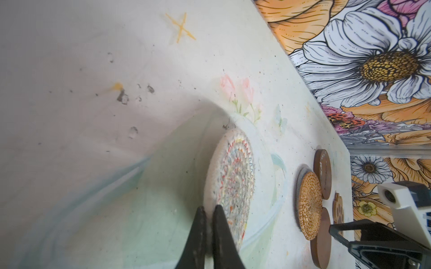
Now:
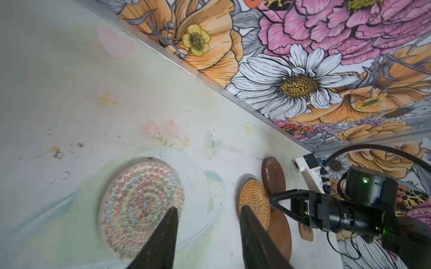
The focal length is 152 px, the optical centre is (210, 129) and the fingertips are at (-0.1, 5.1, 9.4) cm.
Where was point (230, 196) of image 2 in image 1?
[289, 187]
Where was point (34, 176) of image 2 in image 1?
[91, 126]
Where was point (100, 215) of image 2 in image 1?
[176, 199]
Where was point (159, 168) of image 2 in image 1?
[246, 144]
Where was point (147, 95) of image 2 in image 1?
[225, 38]
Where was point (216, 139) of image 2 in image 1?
[283, 116]
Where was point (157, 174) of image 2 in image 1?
[244, 152]
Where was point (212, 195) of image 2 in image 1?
[276, 184]
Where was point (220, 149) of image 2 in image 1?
[286, 130]
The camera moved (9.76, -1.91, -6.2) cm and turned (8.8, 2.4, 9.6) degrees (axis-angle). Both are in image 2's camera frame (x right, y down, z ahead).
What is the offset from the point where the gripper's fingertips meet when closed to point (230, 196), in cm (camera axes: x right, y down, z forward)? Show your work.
Same point in image 1: (289, 187)
Lens distortion: small
Without the rotation = (289, 187) rotated by (-8.8, -2.4, -9.6) degrees = (297, 199)
Parallax in x = 297 - 230 = 67 px
Pixels from centre = 297 - 210 = 87 px
Depth = (focal length * move right - pixels from centre * move ahead) / parallax = (152 * 9.76 - 87 * (-6.2)) / 67 = (1483.52 - (-539.4)) / 67 = 2022.92 / 67 = 30.2 cm
Right of the camera ≈ 4.1 cm
Down from the camera ≈ 12.4 cm
Offset = (right, down, depth) - fingertips = (4.1, 12.4, 30.2) - (-0.1, 5.1, 9.4) = (4.2, 7.3, 20.8) cm
Is that point where the fingertips would close? no
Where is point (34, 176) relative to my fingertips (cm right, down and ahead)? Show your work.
Same point in image 1: (91, 126)
Lens distortion: small
Without the rotation = (91, 126) rotated by (-8.8, -2.4, -9.6) degrees = (81, 171)
Parallax in x = 81 - 34 = 47 px
Pixels from centre = 81 - 210 = -129 px
Depth = (focal length * move right - pixels from centre * move ahead) / parallax = (152 * 9.76 - (-129) * (-6.2)) / 47 = (1483.52 - 799.8) / 47 = 683.72 / 47 = 14.5 cm
Right of the camera ≈ -16.9 cm
Down from the camera ≈ 4.3 cm
Offset = (right, down, depth) - fingertips = (-16.9, 4.3, 14.5) - (-0.1, 5.1, 9.4) = (-16.8, -0.8, 5.1) cm
Is that point where the fingertips would close? no
